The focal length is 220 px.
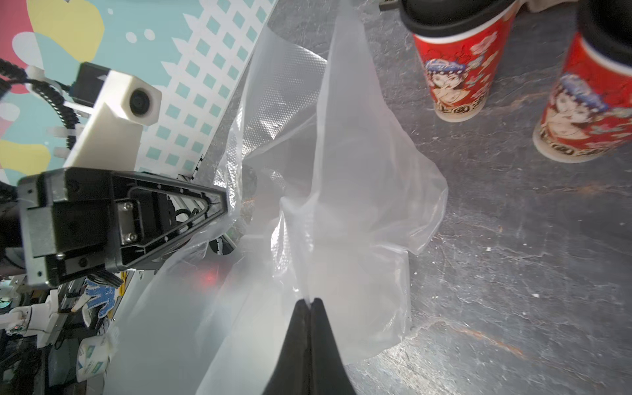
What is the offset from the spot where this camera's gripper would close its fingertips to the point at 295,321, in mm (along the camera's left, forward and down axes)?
(6, -15, -7)

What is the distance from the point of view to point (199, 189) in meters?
0.17

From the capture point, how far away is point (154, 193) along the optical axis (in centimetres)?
16.9

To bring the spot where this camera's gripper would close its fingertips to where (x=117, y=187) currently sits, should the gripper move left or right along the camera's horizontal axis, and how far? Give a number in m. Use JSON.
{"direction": "left", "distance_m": 0.136}

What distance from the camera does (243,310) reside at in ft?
1.39

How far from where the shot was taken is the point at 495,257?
0.25m

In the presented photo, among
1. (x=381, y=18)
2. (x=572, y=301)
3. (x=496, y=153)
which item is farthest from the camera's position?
(x=381, y=18)

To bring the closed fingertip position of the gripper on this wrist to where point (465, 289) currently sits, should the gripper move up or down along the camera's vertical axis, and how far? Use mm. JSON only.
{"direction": "down", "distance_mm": 56}

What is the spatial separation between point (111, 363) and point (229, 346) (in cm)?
51.2

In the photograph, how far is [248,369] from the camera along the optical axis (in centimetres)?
38.9

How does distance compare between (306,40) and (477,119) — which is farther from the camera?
(306,40)

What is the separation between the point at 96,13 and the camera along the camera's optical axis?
44.5 centimetres

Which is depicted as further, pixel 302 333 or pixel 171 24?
pixel 171 24

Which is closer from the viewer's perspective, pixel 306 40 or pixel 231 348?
pixel 231 348

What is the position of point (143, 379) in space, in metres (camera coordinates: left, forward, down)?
(0.411, 0.543, 0.430)

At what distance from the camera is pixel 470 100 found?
25.6 cm

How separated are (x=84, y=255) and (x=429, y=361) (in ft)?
1.12

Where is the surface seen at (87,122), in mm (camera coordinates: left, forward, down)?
(163, 161, -47)

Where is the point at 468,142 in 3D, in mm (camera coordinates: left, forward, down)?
(-207, 290, -60)

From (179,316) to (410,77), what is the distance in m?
0.67

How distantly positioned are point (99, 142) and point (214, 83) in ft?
1.84

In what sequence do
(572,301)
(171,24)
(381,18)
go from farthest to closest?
(171,24) → (381,18) → (572,301)

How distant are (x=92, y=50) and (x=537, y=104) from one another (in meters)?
0.77

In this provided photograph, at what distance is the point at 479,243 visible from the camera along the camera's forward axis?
0.26 metres

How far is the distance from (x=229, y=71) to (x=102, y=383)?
0.93 m

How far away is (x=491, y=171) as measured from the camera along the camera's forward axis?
27.0cm

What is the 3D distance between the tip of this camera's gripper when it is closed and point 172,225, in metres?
0.14
